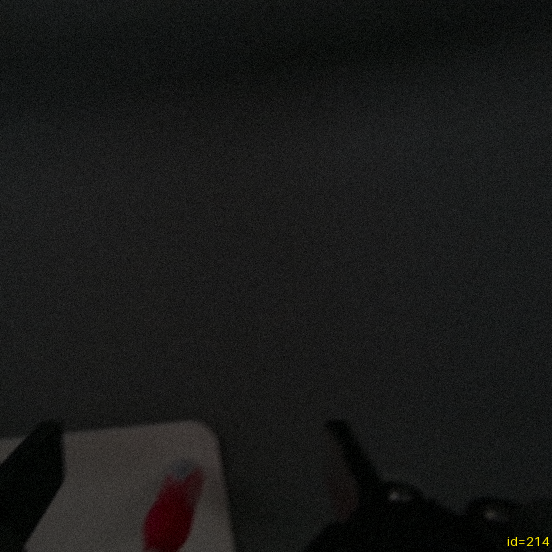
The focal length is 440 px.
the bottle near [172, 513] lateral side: Left
